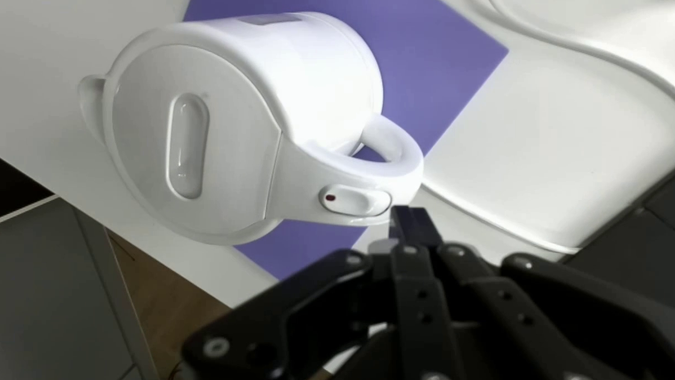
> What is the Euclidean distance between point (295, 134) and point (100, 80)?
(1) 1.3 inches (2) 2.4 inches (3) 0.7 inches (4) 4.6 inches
(4)
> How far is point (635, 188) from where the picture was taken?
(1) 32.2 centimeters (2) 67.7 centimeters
(1)
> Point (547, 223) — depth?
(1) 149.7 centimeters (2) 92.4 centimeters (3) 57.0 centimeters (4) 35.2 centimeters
(4)
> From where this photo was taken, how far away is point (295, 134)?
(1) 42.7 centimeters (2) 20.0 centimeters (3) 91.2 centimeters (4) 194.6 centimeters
(2)
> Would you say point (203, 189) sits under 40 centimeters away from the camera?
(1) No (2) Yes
(2)
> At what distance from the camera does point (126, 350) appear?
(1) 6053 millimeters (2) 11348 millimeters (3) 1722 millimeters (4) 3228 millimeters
(3)
